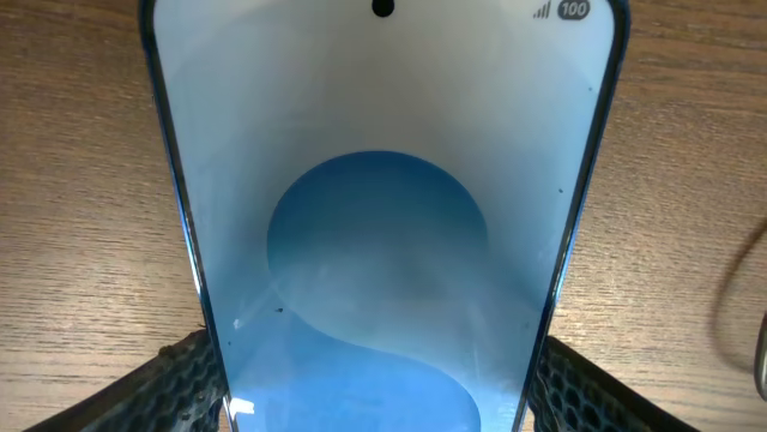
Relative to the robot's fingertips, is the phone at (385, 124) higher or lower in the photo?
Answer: higher
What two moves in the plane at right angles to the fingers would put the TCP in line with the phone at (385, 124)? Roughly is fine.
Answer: right: 0.00 m, up: 0.06 m
